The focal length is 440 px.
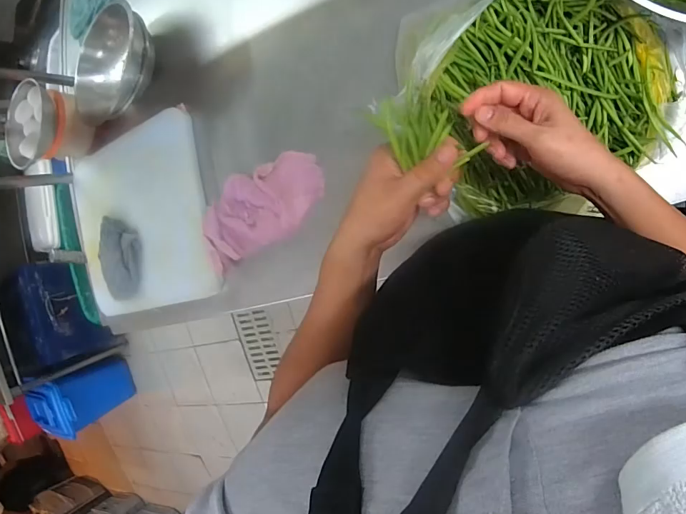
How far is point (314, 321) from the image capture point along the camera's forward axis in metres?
0.440

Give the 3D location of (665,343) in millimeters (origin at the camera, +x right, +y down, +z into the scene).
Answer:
(160, 49, 176)

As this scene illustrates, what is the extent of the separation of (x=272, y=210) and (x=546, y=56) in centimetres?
45.4

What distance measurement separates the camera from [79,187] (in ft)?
2.921

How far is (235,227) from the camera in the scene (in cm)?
69.5

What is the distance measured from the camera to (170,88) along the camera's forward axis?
2.541 feet

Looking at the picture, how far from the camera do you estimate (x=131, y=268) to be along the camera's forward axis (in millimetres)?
838

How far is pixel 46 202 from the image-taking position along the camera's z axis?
191.9cm

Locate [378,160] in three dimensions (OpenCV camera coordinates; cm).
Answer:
(3.1, -8.9, 39.6)

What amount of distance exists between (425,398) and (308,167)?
1.621 ft

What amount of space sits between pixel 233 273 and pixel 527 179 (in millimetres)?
507

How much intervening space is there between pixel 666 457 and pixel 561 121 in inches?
11.41

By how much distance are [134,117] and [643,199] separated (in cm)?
87.0

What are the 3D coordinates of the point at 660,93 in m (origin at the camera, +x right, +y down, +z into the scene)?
(0.387, -0.200, 0.411)

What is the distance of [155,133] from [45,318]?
165.1 centimetres

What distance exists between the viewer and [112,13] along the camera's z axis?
0.722m

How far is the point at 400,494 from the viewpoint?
0.180 metres

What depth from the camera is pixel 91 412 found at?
219.0cm
